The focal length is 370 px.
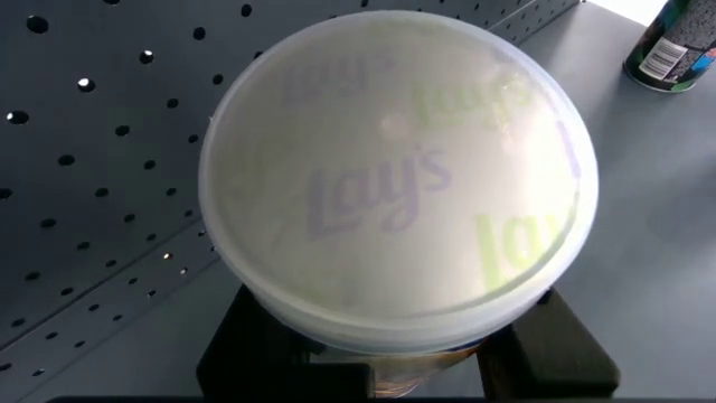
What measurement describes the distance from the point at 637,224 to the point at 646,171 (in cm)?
6.0

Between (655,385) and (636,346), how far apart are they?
0.074 ft

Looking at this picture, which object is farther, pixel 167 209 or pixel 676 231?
pixel 676 231

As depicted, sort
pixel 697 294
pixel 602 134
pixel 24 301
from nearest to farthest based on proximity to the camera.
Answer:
pixel 24 301
pixel 697 294
pixel 602 134

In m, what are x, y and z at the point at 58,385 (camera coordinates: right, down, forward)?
(-0.195, 0.114, 0.234)

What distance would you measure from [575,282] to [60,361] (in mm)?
354

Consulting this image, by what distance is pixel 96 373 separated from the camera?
238 millimetres

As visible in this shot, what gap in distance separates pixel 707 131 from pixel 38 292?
0.529 metres

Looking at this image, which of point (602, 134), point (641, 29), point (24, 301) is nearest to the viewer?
point (24, 301)

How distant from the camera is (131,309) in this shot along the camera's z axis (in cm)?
25.0

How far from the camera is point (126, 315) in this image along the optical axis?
25.0 centimetres

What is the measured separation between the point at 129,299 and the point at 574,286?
30.9cm

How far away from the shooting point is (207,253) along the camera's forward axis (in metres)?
0.268

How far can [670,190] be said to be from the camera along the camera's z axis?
0.972 feet

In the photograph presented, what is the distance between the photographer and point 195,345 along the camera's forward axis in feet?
0.802

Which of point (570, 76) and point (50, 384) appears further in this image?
point (570, 76)

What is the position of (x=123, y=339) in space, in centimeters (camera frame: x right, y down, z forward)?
(-16.3, 9.0, 24.9)

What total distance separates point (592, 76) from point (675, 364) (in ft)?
0.939

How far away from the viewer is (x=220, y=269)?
0.276 m

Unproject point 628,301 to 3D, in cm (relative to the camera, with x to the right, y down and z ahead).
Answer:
(18.5, 6.3, 24.7)

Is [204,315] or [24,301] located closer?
[24,301]

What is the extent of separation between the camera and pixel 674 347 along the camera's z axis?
23.0cm

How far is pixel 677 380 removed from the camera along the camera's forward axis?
0.718ft
